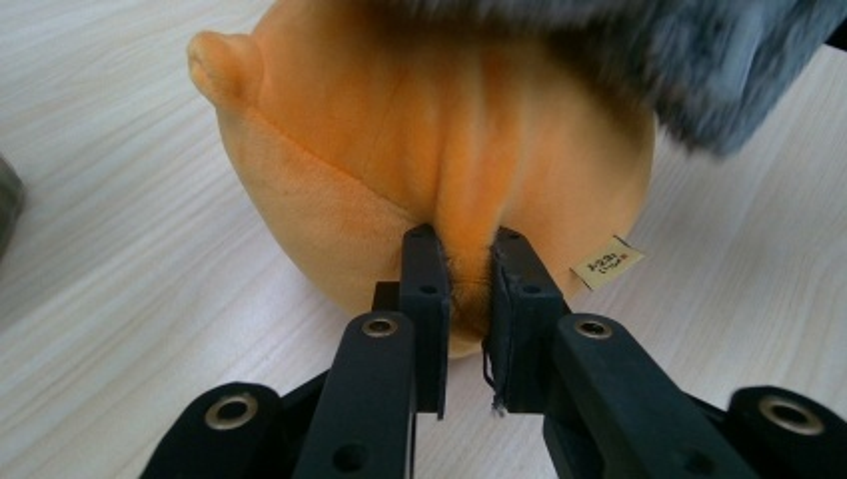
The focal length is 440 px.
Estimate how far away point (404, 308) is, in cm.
7.6
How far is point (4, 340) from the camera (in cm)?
15.9
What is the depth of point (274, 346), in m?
0.161
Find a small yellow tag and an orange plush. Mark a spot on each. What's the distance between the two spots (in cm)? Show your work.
Small yellow tag: pixel (612, 260), depth ≈ 11.7 cm
Orange plush: pixel (450, 94), depth ≈ 10.4 cm
Gap in the image plane ≈ 6.0 cm
Depth gap = 11.7 - 10.4 = 1.3 cm
Total distance = √(gap in the image plane² + depth gap²) = √(6.0² + 1.3²) = 6.1 cm
